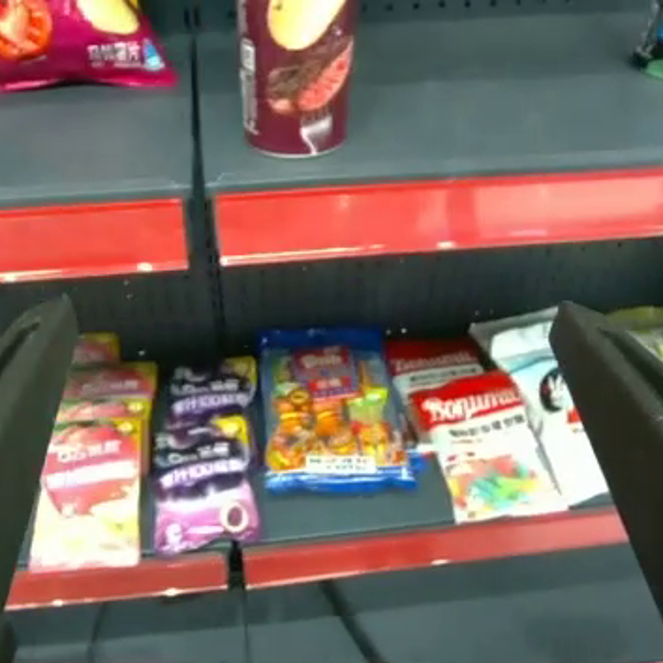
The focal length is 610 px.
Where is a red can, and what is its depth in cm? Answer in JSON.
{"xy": [295, 30], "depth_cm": 31.6}
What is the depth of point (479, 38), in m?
0.530
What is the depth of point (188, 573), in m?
0.634
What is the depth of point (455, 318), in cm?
83.2
